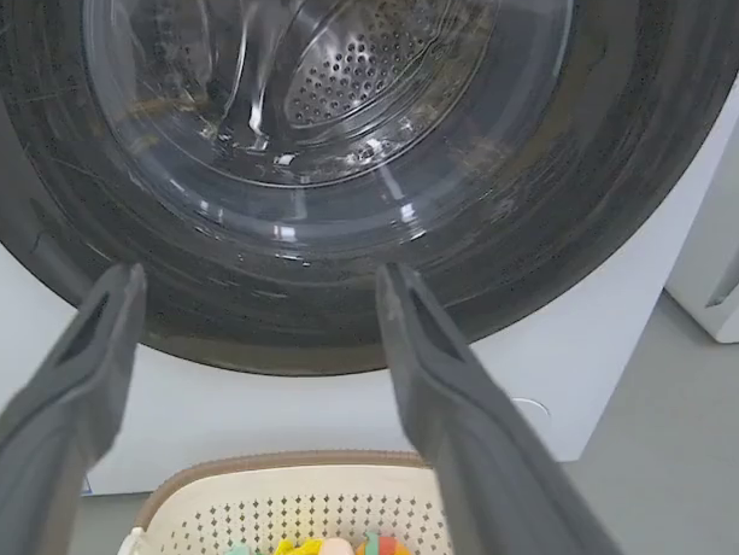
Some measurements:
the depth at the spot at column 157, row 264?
407 mm
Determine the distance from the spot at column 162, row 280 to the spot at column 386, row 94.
220 mm
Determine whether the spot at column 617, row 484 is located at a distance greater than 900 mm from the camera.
No
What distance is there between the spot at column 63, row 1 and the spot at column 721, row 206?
852 mm
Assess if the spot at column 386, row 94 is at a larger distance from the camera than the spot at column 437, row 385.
Yes
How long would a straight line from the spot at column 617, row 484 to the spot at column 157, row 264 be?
578 mm
